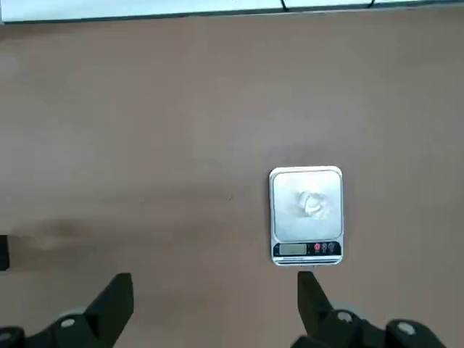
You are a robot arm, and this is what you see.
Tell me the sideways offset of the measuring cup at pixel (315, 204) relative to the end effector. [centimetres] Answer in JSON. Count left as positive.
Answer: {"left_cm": -16.9}
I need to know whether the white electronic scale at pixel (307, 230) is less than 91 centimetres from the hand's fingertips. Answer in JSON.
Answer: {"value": true}
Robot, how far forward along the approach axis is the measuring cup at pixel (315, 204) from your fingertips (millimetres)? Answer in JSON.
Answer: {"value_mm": 397}
